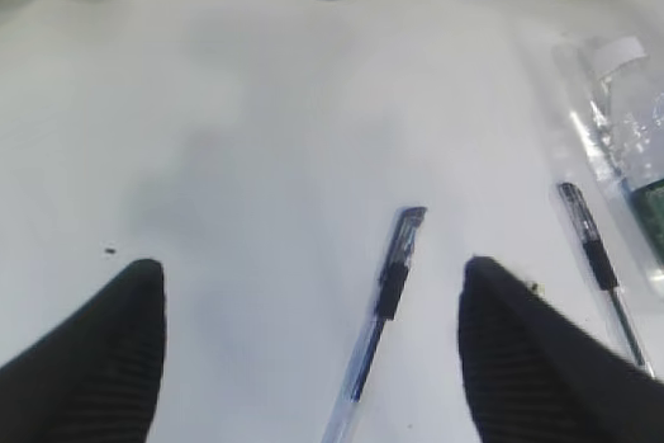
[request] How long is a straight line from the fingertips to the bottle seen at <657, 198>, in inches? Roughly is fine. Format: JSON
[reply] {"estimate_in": 13}
